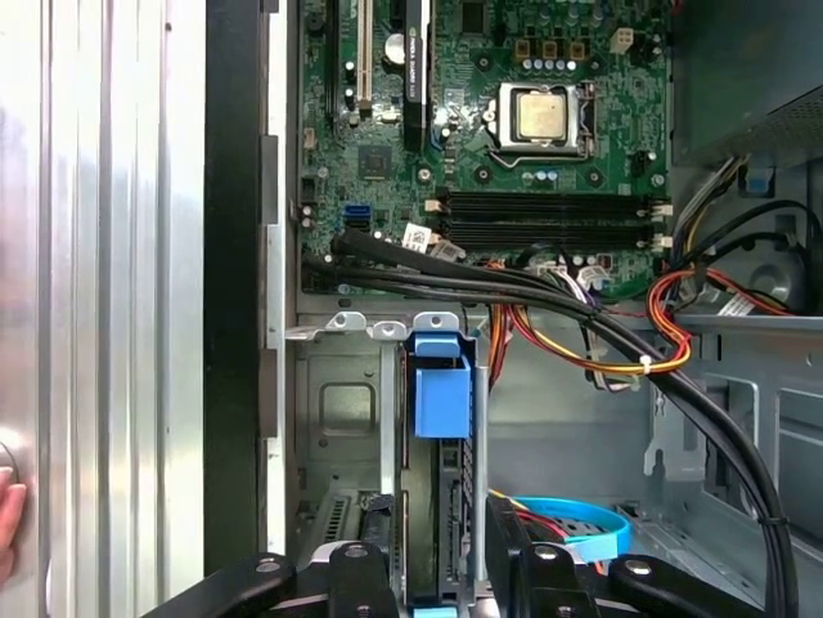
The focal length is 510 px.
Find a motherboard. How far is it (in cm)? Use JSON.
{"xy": [479, 131], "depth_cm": 33.3}
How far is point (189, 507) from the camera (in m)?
0.34
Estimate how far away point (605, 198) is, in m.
0.33
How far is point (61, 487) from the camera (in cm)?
34.2
